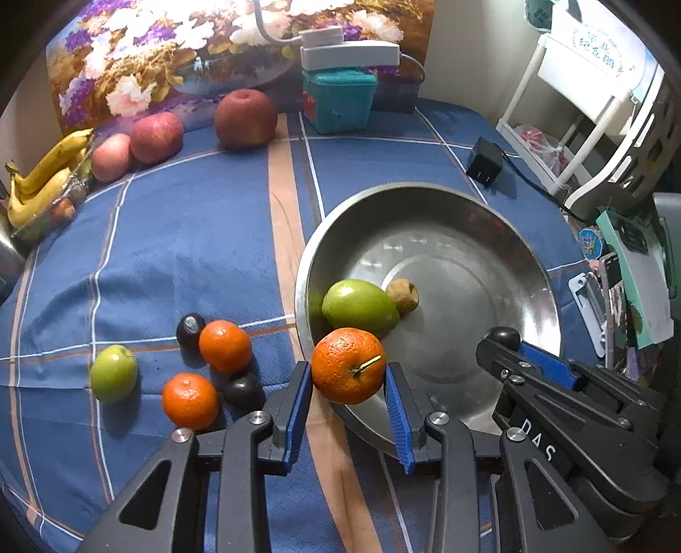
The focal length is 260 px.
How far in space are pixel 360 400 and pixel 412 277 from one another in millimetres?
135

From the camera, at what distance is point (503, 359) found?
0.117 meters

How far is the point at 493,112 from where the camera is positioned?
413 mm

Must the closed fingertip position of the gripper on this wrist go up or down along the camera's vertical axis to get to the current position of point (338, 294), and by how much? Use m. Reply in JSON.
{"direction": "up", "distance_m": 0.038}

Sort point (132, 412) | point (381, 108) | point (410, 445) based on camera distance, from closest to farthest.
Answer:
point (410, 445) < point (132, 412) < point (381, 108)

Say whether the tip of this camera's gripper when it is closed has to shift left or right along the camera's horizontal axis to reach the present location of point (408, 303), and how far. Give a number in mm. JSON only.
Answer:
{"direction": "right", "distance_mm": 47}

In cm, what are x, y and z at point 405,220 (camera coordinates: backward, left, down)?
(-23.1, -5.6, -7.3)

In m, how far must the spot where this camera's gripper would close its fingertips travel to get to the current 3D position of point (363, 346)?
0.025

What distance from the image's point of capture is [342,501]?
0.465 ft

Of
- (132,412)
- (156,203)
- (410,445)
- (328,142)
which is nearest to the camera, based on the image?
(410,445)

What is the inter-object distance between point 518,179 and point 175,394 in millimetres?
490

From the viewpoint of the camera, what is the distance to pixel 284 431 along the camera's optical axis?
7.3 centimetres

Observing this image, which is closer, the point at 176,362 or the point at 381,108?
the point at 176,362

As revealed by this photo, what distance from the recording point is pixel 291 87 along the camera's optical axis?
0.273 metres

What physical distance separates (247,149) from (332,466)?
32.8cm

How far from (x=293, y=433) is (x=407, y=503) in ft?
0.460

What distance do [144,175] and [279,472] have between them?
35.8 cm

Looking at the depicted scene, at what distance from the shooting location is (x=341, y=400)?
11.0 cm

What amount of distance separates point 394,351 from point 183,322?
0.157m

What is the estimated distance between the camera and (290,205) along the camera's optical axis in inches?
8.86

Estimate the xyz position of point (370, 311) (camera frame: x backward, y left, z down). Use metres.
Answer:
(-0.168, -0.016, 0.008)

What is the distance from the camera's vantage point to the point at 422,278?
0.218m

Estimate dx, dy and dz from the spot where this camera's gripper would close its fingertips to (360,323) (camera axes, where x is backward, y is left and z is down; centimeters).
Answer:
(-3.8, -1.0, -1.9)

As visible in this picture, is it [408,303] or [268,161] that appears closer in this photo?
[408,303]

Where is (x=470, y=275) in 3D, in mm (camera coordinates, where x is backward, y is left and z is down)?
(-225, -118, -22)

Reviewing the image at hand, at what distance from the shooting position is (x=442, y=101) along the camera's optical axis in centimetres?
39.2

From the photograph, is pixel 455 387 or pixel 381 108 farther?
pixel 381 108
